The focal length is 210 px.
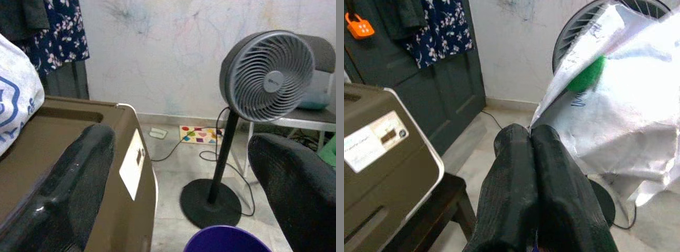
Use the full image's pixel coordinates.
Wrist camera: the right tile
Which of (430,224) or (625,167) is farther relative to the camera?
(430,224)

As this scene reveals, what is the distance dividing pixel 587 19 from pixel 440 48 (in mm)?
777

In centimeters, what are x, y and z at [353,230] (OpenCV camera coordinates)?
(-22.0, 14.8, 30.0)

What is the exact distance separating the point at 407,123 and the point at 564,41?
1.185 ft

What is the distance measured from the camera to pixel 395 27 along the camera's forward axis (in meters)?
0.82

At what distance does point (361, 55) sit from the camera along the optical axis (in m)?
0.76

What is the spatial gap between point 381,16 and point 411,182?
0.72 m

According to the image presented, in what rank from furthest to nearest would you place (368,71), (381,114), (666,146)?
(368,71) → (381,114) → (666,146)

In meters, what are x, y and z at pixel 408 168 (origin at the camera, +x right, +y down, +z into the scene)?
(-0.181, 0.076, 0.374)

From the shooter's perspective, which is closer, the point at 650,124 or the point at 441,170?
the point at 650,124

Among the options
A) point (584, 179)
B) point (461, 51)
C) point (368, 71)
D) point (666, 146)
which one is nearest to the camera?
point (584, 179)

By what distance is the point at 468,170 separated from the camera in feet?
3.67

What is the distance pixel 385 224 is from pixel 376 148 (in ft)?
0.39

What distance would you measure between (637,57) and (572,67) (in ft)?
0.11

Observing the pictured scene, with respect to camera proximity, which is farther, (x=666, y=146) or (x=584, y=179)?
(x=666, y=146)

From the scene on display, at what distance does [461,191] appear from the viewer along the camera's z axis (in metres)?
0.54

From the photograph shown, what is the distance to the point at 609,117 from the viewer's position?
3.91 inches

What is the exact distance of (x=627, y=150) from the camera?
0.10m

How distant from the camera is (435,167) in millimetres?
427

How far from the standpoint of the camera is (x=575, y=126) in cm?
10.6

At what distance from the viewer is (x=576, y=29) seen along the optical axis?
1.484 feet

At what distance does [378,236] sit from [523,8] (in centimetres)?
121.7

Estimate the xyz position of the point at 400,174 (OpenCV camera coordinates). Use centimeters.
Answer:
(-18.7, 8.4, 36.1)
